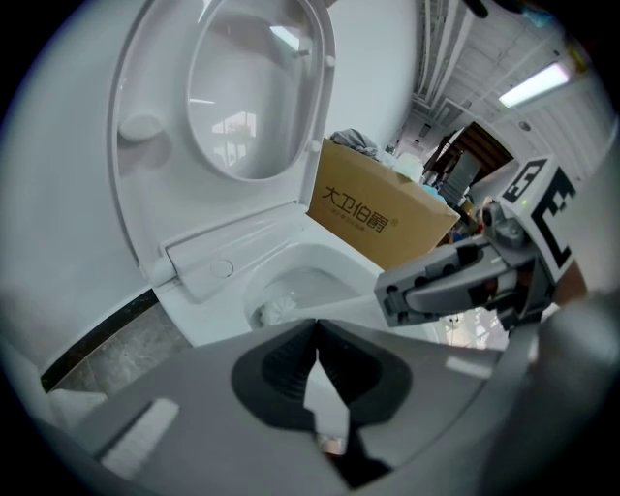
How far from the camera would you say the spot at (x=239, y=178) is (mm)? Around 170 mm.
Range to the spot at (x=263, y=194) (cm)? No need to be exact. Somewhere near 26 cm.
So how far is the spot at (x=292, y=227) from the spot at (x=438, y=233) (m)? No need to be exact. Approximately 0.63 m.
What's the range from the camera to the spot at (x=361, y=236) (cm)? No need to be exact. Roughly 71 cm.
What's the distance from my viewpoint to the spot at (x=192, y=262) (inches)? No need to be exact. It's about 6 in away.
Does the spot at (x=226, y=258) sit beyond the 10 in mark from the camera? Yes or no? no
